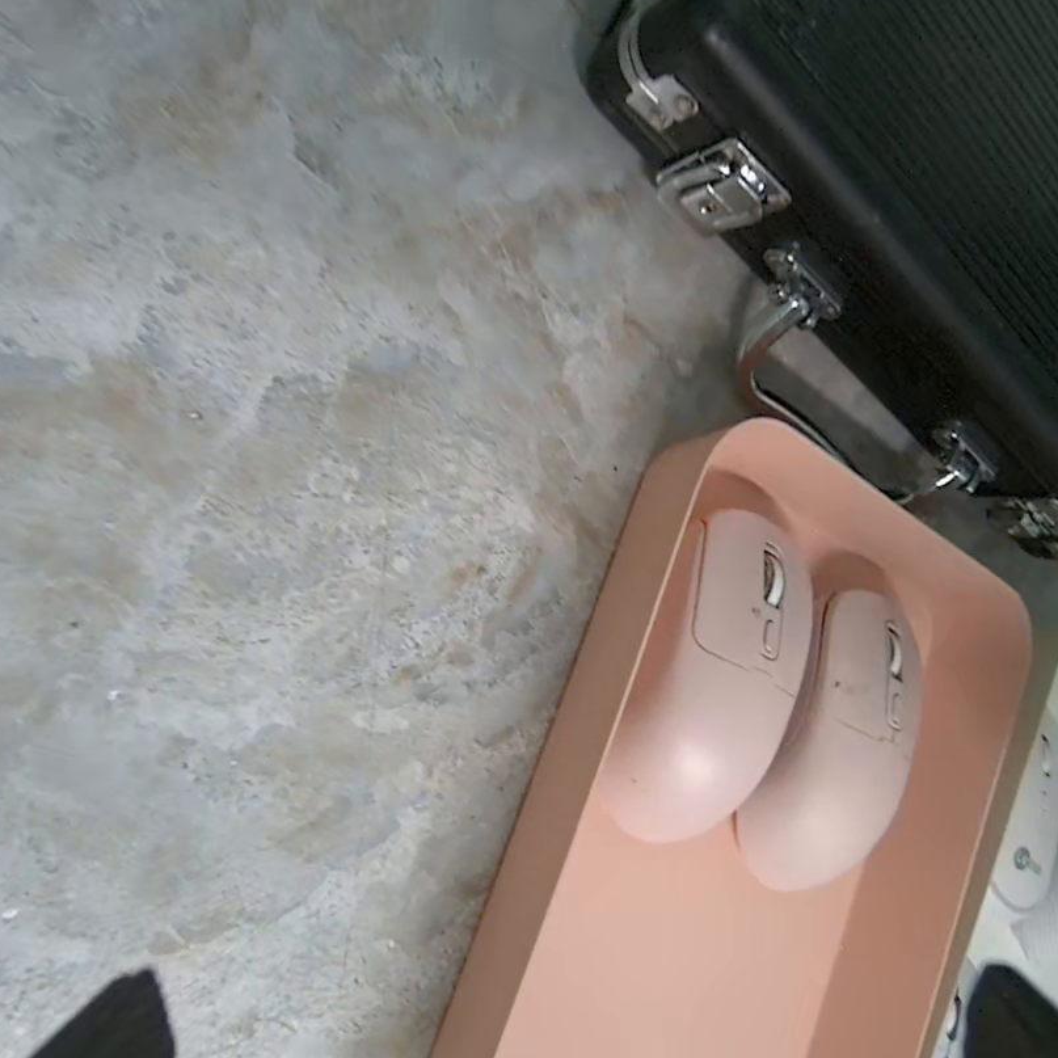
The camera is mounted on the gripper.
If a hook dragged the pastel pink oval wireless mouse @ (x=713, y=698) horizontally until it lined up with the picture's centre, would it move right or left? left
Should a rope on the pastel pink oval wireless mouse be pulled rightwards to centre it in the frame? no
